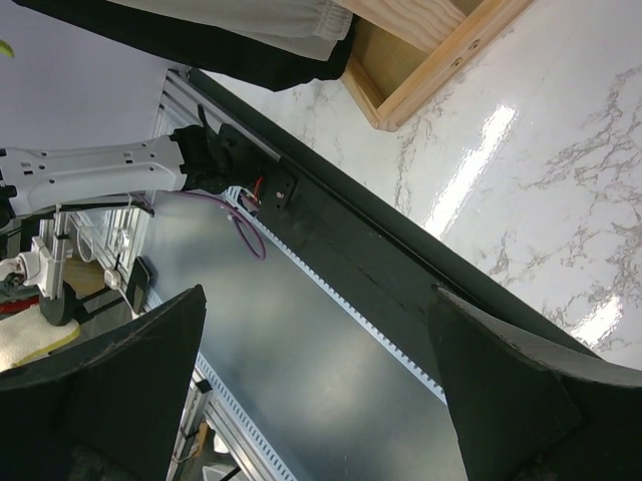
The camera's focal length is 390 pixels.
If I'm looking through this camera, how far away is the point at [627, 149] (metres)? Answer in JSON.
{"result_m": 0.350}
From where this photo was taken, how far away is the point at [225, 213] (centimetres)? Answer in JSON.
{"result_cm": 72.1}
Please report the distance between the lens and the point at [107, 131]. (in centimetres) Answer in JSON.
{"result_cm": 77.1}
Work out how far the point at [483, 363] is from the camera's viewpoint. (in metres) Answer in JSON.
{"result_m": 0.098}
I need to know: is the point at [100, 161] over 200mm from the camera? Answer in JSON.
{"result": true}
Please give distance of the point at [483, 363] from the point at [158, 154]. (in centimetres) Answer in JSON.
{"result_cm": 49.5}
